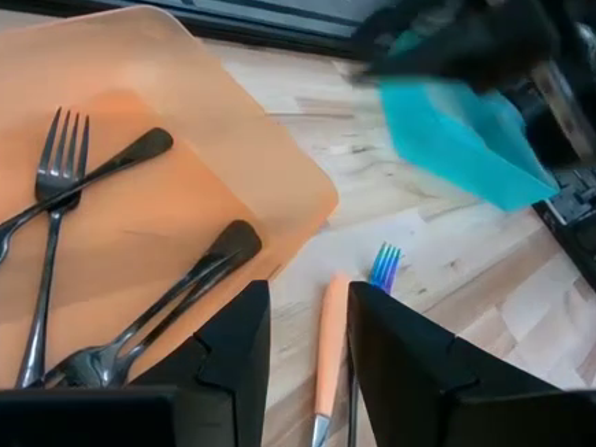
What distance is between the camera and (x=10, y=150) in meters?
0.250

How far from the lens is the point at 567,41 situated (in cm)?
20.1

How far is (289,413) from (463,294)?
10.33 inches

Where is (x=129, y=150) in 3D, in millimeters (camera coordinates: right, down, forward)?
(-117, -51, 299)

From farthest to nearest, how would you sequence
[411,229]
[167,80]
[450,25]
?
[411,229] > [167,80] > [450,25]

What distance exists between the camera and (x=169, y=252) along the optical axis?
0.917ft

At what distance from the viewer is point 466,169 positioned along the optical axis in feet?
1.842

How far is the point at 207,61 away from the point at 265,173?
8.8 cm

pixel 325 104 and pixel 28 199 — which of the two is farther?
pixel 325 104

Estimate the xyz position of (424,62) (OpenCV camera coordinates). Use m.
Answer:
(0.056, -0.072, 0.203)

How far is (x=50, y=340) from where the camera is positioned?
21.2 centimetres

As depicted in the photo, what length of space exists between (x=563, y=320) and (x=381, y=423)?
0.586 m

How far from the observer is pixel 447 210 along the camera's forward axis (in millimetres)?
541

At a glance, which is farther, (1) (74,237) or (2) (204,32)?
(2) (204,32)

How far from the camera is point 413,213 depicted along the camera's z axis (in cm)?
48.9

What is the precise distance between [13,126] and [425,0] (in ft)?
0.796

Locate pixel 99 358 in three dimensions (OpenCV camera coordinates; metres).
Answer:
(-0.100, 0.068, 0.217)

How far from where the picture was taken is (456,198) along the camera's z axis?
1.881 feet

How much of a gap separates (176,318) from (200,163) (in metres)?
0.128

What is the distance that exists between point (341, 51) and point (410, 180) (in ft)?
0.661

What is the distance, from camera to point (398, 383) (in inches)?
3.01

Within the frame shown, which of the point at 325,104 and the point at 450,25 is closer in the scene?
the point at 450,25

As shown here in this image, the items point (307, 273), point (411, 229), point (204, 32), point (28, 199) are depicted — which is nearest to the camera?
point (28, 199)
